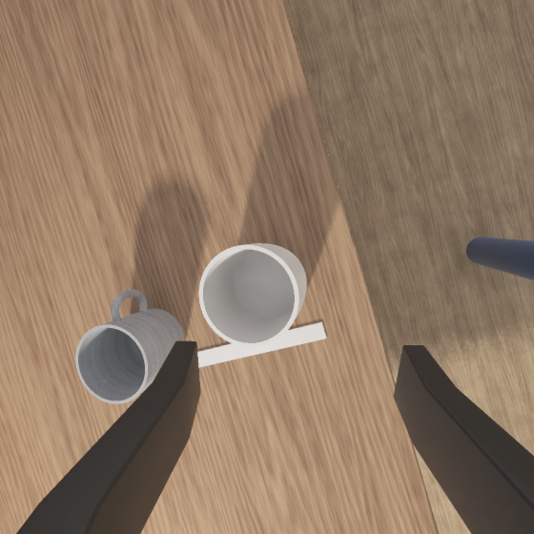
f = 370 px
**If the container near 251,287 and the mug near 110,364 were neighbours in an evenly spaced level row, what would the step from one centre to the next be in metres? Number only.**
0.19

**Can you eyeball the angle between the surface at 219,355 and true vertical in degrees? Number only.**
90

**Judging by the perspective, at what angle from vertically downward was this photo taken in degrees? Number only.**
14

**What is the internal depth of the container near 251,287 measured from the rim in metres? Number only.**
0.10

